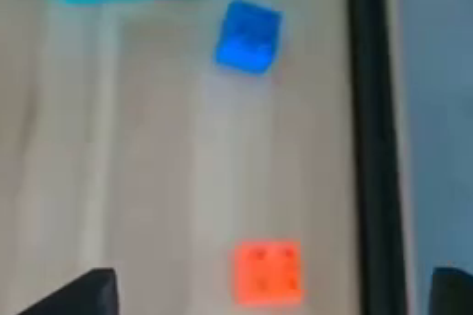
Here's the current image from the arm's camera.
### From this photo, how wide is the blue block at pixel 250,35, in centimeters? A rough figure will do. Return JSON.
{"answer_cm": 3}

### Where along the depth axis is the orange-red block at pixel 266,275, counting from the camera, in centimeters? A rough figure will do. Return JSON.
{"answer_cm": 32}

